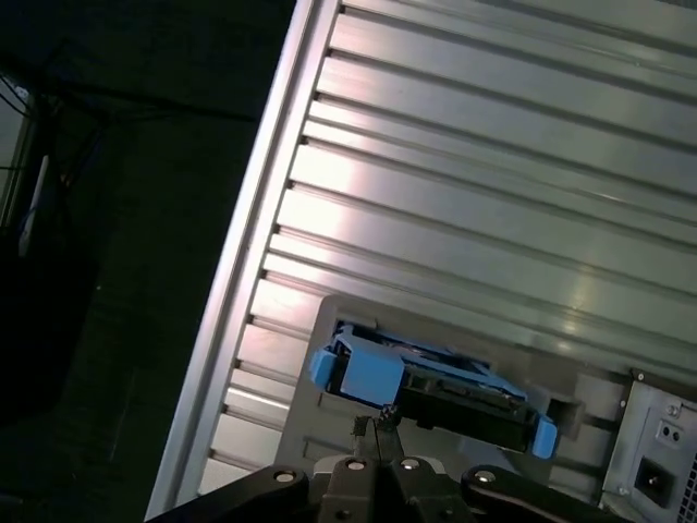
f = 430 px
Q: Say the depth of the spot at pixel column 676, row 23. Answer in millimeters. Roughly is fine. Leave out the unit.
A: 352
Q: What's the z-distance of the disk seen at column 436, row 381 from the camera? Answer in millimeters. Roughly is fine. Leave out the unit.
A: 207
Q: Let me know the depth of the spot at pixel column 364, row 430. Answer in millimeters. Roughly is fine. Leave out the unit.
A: 157
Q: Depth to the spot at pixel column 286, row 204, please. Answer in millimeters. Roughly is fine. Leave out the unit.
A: 369
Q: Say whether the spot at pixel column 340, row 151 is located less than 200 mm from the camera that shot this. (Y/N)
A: N
